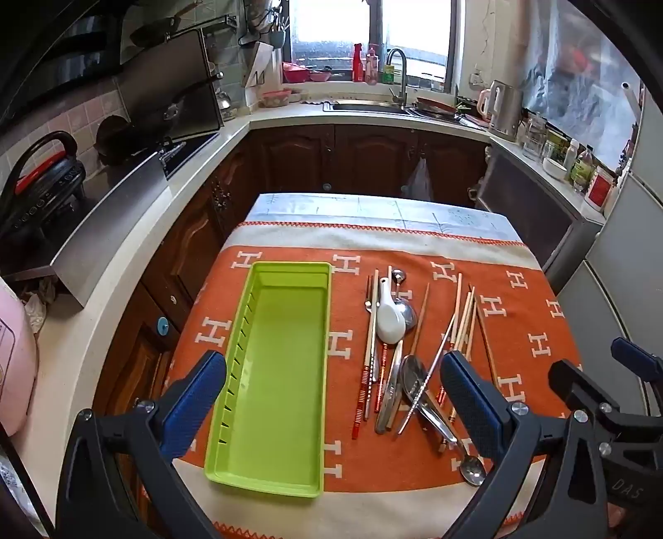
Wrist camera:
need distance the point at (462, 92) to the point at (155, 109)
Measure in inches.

64.1 in

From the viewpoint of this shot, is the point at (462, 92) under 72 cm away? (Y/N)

N

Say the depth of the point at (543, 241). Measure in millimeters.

678 mm

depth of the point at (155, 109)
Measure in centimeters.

45.2 cm

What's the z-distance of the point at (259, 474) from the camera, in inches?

8.5 in

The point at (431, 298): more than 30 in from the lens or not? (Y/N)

N

